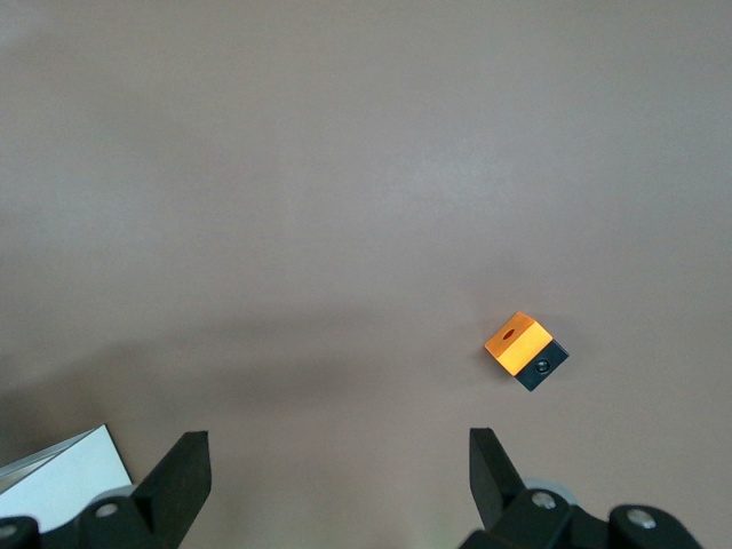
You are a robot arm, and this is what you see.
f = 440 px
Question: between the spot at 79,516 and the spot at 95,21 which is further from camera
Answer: spot at 95,21

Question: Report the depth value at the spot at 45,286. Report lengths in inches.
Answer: 26.1

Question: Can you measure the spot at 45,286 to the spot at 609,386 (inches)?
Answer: 33.8

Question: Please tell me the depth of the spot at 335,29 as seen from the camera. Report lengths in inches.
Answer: 24.1

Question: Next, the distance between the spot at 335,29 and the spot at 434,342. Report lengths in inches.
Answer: 18.4

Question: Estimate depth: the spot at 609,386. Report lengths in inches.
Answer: 25.8

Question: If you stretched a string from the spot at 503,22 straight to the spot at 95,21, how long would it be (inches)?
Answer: 22.6

